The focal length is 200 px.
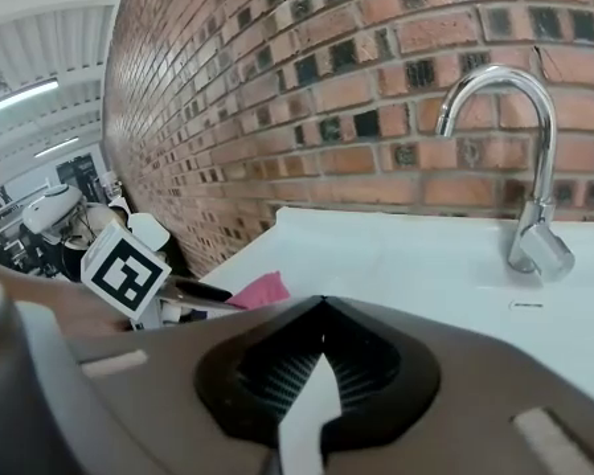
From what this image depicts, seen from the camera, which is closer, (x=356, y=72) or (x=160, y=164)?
(x=356, y=72)

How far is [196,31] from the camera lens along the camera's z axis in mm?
378

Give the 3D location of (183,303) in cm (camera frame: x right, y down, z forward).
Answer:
(-12.6, 7.6, 21.2)

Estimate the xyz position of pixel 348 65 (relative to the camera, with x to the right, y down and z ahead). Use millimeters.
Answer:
(78, -276, 241)

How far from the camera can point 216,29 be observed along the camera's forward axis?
1.111 ft

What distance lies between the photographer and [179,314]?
21.4 cm

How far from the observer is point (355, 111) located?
283 mm

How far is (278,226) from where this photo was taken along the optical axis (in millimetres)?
515

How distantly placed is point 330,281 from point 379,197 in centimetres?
17.8

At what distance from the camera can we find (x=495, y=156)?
18.6 centimetres

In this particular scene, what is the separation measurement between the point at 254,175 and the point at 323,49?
361 millimetres

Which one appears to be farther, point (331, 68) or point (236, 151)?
point (236, 151)

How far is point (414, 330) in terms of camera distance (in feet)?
0.224

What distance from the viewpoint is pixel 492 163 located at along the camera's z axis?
0.194m

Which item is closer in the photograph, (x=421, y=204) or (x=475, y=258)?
(x=475, y=258)

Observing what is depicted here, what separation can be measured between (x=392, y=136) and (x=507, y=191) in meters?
0.204

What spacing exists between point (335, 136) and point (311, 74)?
126 millimetres

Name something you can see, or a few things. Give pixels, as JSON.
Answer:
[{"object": "long ceiling strip light", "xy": [16, 99]}]
